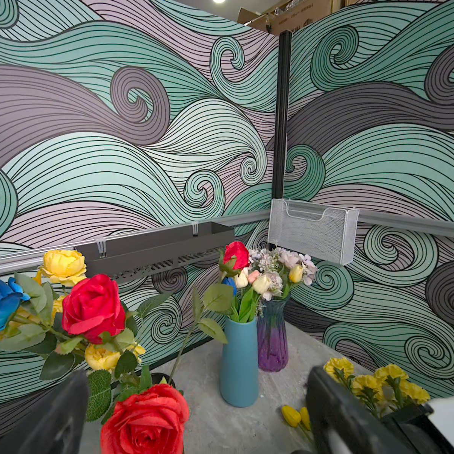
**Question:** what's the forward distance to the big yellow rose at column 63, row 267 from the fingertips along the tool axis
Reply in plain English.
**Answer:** Close to 214 mm.

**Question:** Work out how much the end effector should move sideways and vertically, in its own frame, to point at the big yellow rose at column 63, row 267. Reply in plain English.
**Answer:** You'd move 173 mm left and 100 mm down.

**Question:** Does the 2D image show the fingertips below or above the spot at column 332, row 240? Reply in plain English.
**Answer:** In the 2D image, the fingertips are below the spot at column 332, row 240.

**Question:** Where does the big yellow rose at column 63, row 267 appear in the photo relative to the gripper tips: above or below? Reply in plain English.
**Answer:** In the photo, the big yellow rose at column 63, row 267 is above the gripper tips.

